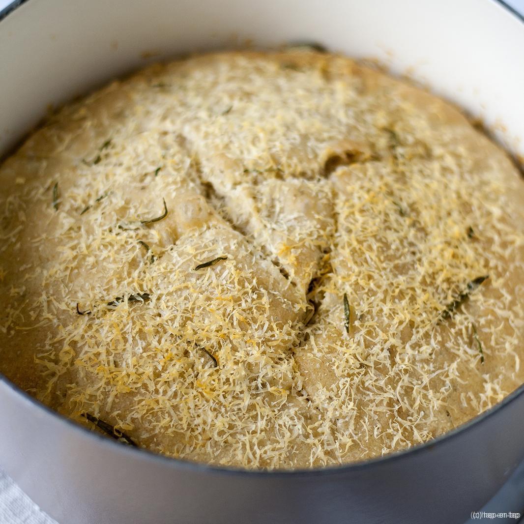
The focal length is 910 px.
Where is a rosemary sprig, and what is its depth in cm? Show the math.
Location: (110, 429)
Edges: (81, 413), (136, 446)
Apparent span = sqrt((136 - 81)^2 + (446 - 413)^2) = 64 px
Actual span: about 2.6 cm
Depth = focal length * actual span / apparent span = 910 * 2.6 / 64 = 37.0 cm
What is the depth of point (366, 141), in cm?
45.8
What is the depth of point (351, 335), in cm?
39.1
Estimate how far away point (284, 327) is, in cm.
38.8
